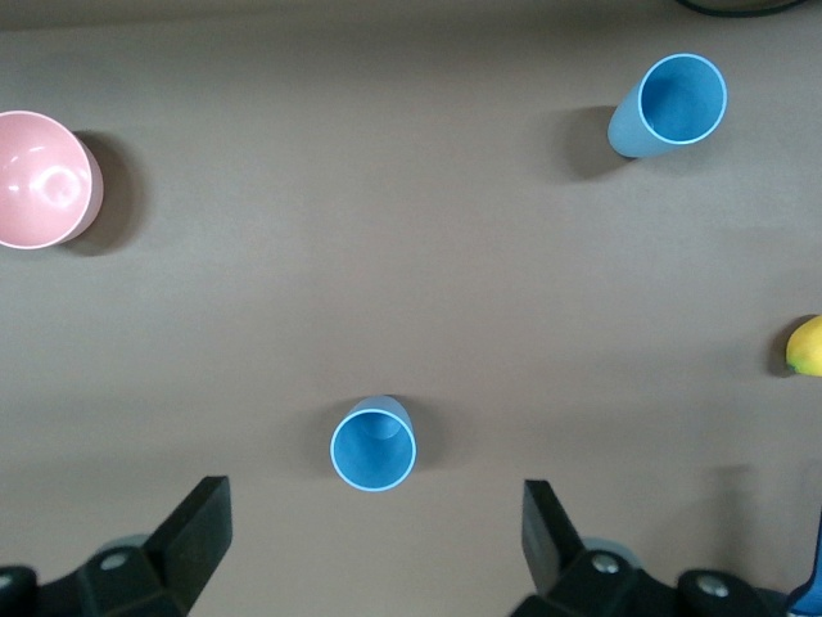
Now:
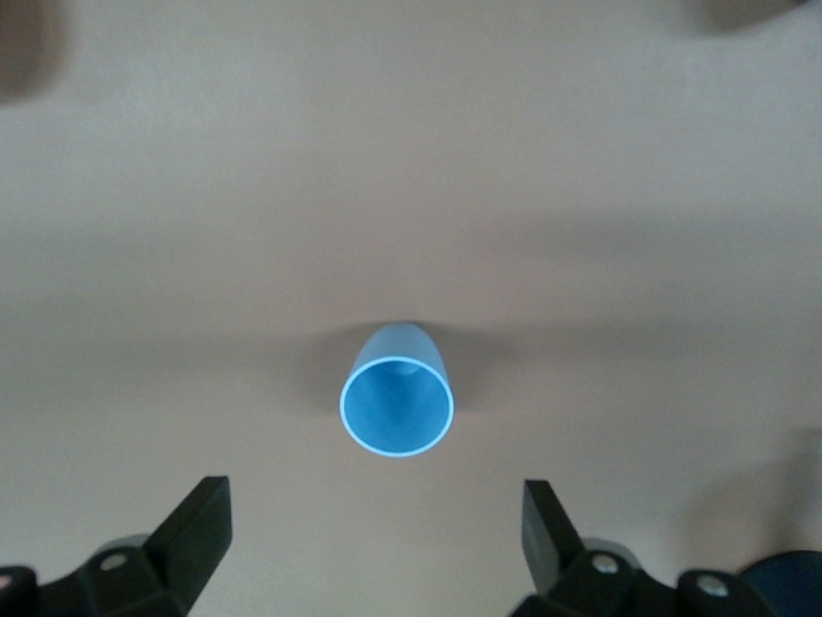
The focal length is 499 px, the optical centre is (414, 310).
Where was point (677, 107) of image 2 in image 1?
[563, 227]
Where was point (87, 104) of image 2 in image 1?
[155, 250]
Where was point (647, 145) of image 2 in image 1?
[547, 254]
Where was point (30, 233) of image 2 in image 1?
[103, 342]
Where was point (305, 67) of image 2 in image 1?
[304, 218]
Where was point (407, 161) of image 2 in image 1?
[377, 275]
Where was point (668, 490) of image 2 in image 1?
[619, 534]
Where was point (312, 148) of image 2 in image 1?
[310, 270]
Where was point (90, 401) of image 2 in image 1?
[133, 477]
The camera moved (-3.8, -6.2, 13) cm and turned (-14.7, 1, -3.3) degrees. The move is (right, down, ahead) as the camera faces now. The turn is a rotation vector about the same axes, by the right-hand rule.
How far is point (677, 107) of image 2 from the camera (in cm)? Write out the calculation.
Match in image 1: (563, 227)
Lens distortion: small
With the camera's turn undone = (563, 227) rotated by (14.7, -1, 3.3) degrees = (573, 97)
Disparity in x = 573 - 677 = -104 px
Pixels from centre = 573 - 414 = 159 px
Depth = (focal length · move right - pixels from centre · move ahead) / disparity = (499 · (-3.8) - 159 · 13) / (-104) = (-1896.2 - 2067) / (-104) = -3963.2 / (-104) = 38.1 cm
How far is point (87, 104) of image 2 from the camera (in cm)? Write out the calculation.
Match in image 1: (155, 250)
Lens distortion: small
With the camera's turn undone = (155, 250) rotated by (14.7, -1, 3.3) degrees = (133, 95)
Disparity in x = 133 - 87 = 46 px
Pixels from centre = 133 - 414 = -281 px
Depth = (focal length · move right - pixels from centre · move ahead) / disparity = (499 · (-3.8) - (-281) · 13) / 46 = (-1896.2 - (-3653)) / 46 = 1756.8 / 46 = 38.2 cm
